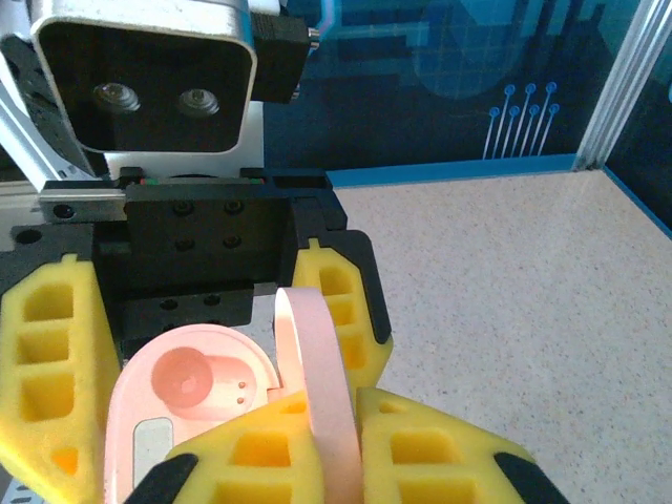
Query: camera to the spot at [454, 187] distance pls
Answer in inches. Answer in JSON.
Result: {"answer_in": 28.6}
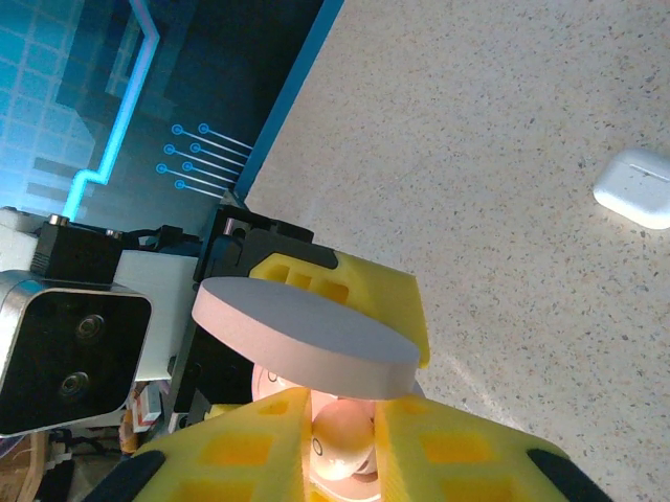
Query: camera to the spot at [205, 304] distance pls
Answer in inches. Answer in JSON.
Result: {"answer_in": 3.6}
